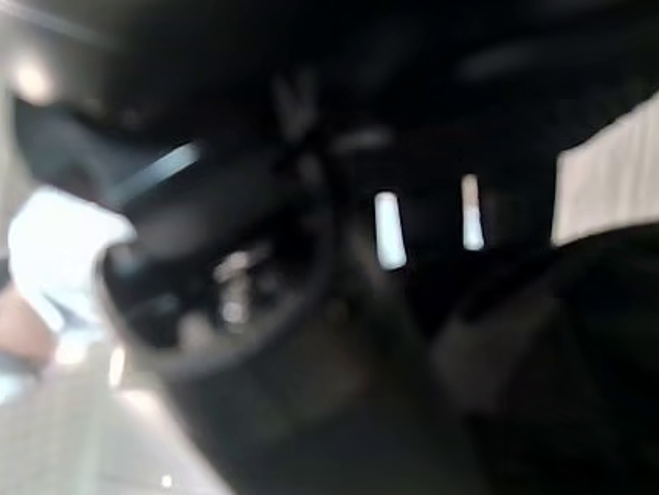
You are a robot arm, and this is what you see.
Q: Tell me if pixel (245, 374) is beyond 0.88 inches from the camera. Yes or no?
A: Yes.
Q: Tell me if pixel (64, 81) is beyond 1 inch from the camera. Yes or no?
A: Yes.
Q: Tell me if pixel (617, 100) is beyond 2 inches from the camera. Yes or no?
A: Yes.
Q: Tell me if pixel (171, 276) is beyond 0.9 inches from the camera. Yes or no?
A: Yes.
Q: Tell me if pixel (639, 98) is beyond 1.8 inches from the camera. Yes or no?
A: Yes.
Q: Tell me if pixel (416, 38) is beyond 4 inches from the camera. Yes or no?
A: No.
